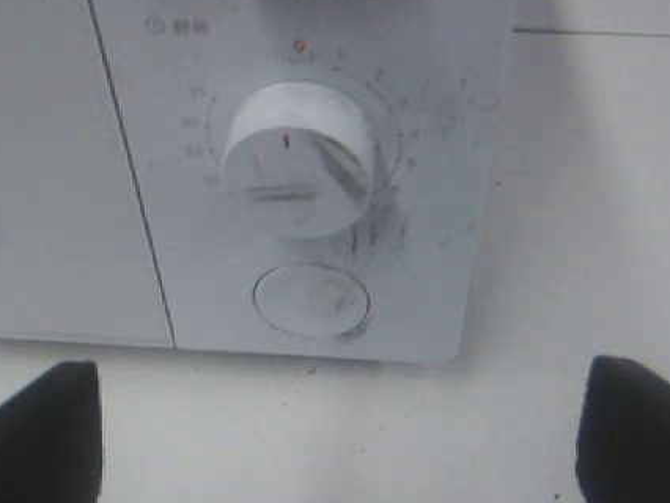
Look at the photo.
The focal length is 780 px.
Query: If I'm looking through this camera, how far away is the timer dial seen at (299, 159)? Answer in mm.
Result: approx. 180 mm
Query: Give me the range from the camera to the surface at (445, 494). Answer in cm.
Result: approx. 24.7 cm
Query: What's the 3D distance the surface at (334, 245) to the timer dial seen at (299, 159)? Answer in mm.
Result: approx. 48 mm
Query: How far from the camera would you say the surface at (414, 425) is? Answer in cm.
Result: approx. 26.4 cm
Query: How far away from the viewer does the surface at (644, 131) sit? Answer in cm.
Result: approx. 38.2 cm
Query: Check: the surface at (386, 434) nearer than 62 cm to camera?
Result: yep
